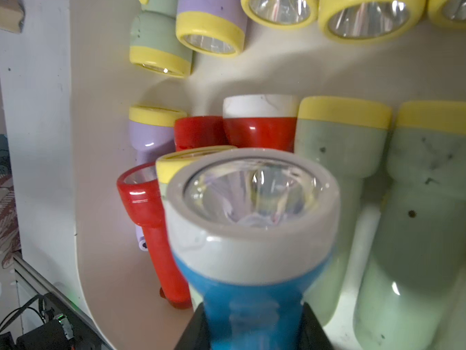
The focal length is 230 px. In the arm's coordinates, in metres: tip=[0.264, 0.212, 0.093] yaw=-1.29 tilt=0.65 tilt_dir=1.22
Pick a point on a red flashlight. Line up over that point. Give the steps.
Red flashlight: at (137, 182)
Where the gripper would land: (254, 314)
Gap right in the picture ≈ -0.110 m
Gap up in the picture ≈ 0.043 m
Picture right, in the arm's axes = (cos(yaw), sin(yaw)) = (cos(-1.29), sin(-1.29)) = (0.277, -0.961)
Picture up, in the arm's axes = (-sin(yaw), cos(yaw)) = (0.961, 0.277)
Move = gap right × picture right + gap up × picture up = -0.110 × (0.277, -0.961) + 0.043 × (0.961, 0.277) = (0.011, 0.118) m
New position = tip + move = (0.264, 0.212) + (0.011, 0.118) = (0.275, 0.330) m
Length of the move = √(0.011² + 0.118²) = 0.119 m
Lined up before moving (within 0.02 m)? 0.119 ≥ 0.02, so no
